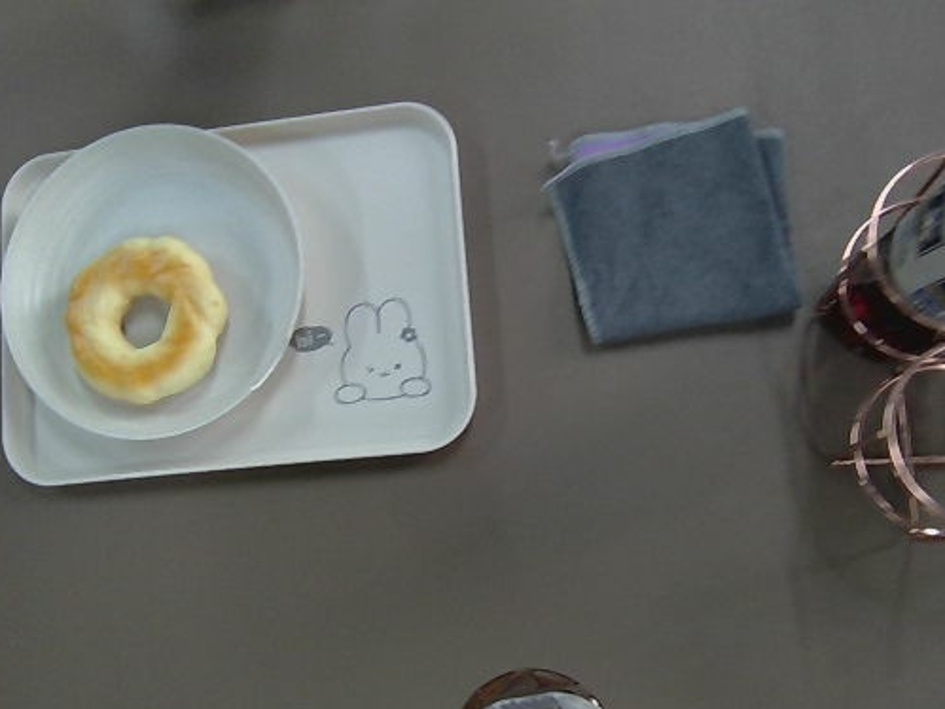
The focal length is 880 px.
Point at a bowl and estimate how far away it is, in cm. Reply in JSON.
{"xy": [165, 179], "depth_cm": 57.0}
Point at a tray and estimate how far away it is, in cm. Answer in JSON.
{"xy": [368, 175], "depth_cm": 55.5}
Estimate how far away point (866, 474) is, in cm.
49.2
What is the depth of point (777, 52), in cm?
52.8
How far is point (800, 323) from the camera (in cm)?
50.8
